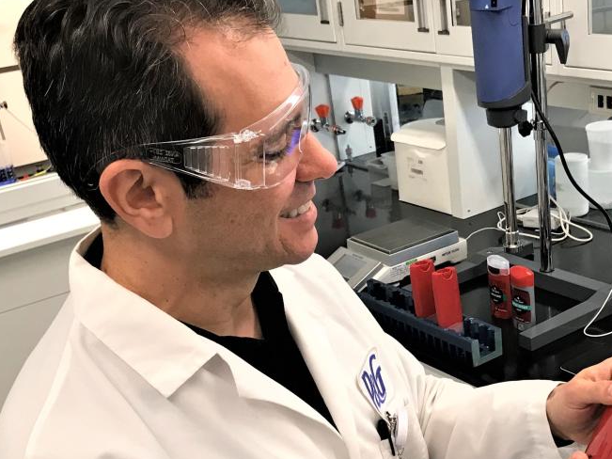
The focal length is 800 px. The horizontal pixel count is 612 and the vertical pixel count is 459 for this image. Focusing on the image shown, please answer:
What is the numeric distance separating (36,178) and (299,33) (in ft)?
3.63

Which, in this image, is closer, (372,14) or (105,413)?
(105,413)

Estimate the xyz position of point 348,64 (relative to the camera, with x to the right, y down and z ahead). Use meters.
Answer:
(0.16, -0.63, 3.08)

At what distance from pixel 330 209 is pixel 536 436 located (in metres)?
1.71

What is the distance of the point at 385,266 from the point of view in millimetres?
2092

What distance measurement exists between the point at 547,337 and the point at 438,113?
4.67 feet

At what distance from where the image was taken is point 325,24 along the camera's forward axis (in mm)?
2733

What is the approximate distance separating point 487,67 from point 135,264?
3.82ft

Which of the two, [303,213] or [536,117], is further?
[536,117]

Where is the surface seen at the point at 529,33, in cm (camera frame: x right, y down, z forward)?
(51, -45, 183)

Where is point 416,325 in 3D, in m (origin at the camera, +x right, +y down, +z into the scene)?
(0.26, 0.22, 1.83)

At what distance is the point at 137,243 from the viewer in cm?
100

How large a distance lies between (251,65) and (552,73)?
1.31 m

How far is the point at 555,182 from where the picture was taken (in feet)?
7.83

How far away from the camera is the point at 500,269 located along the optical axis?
6.00 feet

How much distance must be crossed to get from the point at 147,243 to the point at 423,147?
174cm

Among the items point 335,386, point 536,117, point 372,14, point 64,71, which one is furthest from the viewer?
point 372,14

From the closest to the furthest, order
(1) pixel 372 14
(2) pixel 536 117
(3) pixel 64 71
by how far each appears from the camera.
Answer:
(3) pixel 64 71
(2) pixel 536 117
(1) pixel 372 14

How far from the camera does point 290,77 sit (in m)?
0.94

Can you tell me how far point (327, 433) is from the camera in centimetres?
101

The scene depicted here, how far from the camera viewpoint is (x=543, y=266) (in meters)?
1.99

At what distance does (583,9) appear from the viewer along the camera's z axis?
1.87 m
